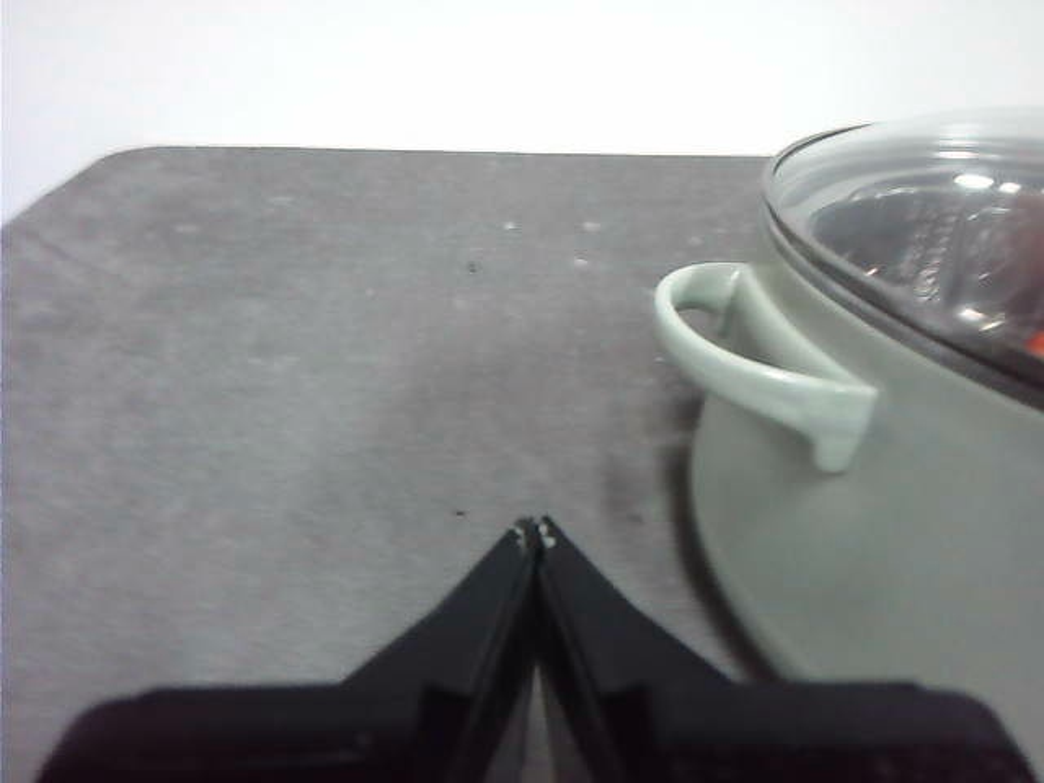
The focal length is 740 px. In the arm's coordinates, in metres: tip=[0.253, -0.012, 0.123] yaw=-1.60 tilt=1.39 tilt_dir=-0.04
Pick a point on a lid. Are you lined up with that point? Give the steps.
Lid: pixel (915, 212)
Where the gripper would land, going straight down: below the picture
Offset right in the picture ≈ 0.148 m
Offset up in the picture ≈ 0.181 m
Picture right, in the arm's axes = (cos(yaw), sin(yaw)) = (cos(-1.60), sin(-1.60)) = (-0.029, -1.000)
Picture up, in the arm's axes = (-sin(yaw), cos(yaw)) = (1.000, -0.029)
Move = offset right * picture right + offset up * picture up = 0.148 * (-0.029, -1.000) + 0.181 * (1.000, -0.029) = (0.177, -0.153) m
Goal = tip + move = (0.253, -0.012) + (0.177, -0.153) = (0.430, -0.165) m
Distance to move = sqrt(0.177^2 + (-0.153)^2) = 0.234 m
Lined up (within 0.02 m)? 0.234 >= 0.02, so no
